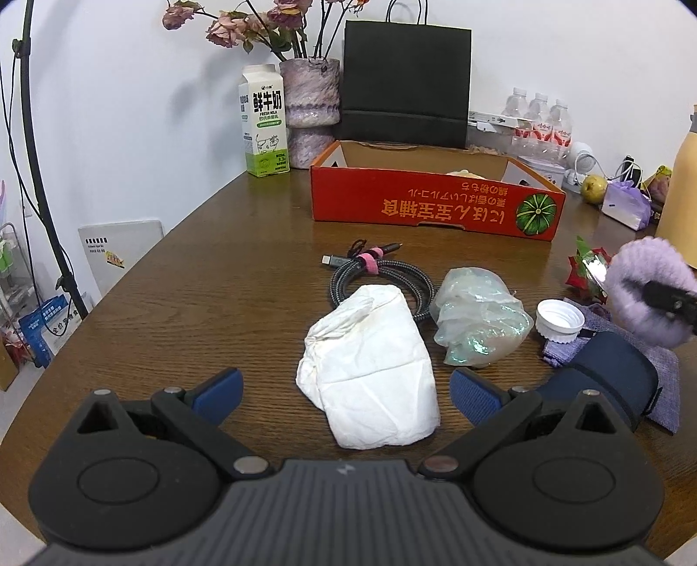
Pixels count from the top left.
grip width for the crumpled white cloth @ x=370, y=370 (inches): 3
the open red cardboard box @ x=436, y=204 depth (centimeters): 37
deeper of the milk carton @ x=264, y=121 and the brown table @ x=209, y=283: milk carton
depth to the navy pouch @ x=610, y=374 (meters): 0.15
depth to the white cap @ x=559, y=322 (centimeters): 20
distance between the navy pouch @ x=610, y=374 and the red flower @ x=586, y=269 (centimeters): 15
